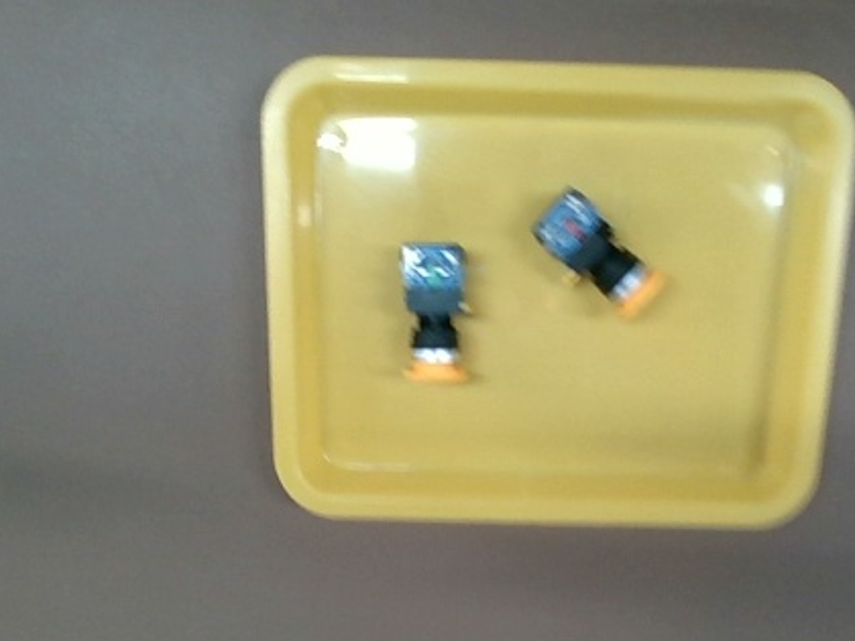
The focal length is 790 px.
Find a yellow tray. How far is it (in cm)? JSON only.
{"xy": [680, 414], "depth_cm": 50.1}
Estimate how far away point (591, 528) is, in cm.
51.7
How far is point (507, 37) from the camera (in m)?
0.45
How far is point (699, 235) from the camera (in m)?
0.47
